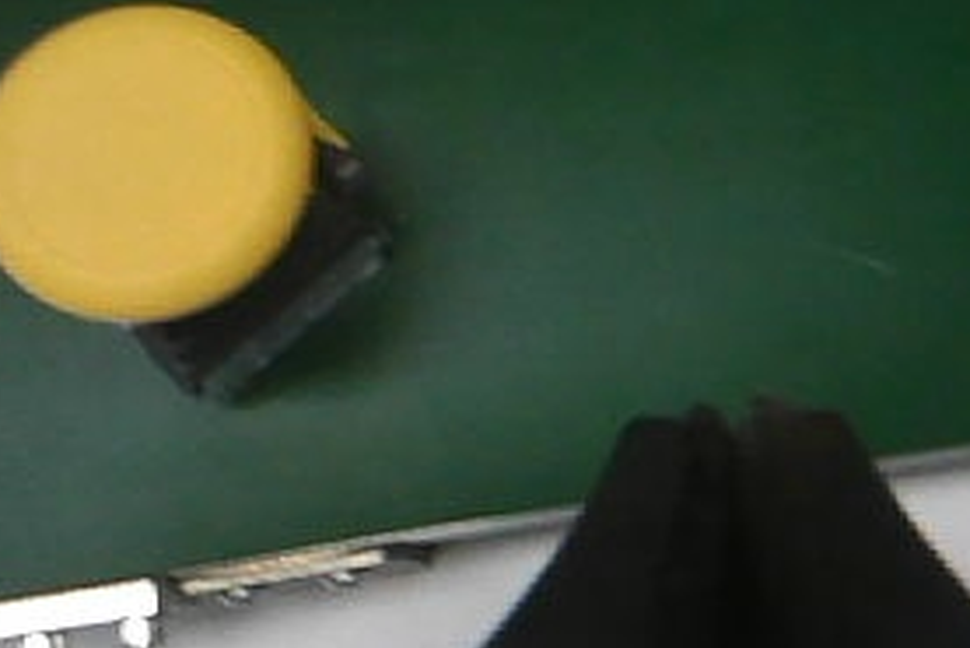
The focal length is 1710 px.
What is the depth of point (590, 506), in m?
0.105
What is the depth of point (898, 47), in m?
0.290
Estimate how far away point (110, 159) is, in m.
0.224
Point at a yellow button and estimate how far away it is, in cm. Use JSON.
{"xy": [141, 169], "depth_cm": 22.4}
